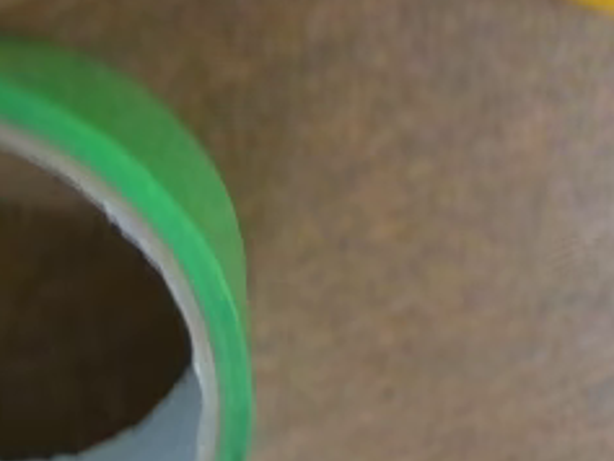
Query: what is distance of the spot at pixel (169, 66) to the camera
Result: approximately 14.4 cm
Query: How far off is the spot at pixel (361, 309) from whoever took this picture?
Result: approximately 15.8 cm
Query: Straight-line distance, the spot at pixel (361, 309) to the spot at pixel (522, 337)?
Result: approximately 3.1 cm
Query: Between the spot at pixel (560, 426) and the spot at pixel (216, 252), what's closest to the camera?
Result: the spot at pixel (216, 252)
